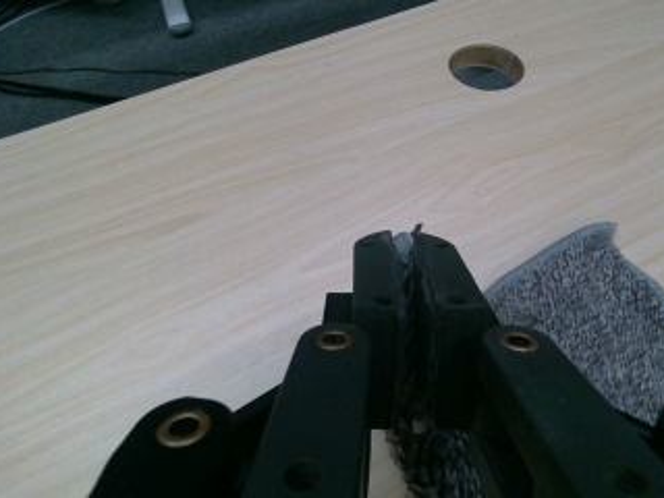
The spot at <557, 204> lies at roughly 229mm from the camera.
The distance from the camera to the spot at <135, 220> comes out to 245mm.
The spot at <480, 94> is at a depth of 280mm.
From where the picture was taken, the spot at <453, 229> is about 226mm away.
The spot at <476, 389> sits 80mm from the camera.
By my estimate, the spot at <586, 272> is 203mm from the camera.
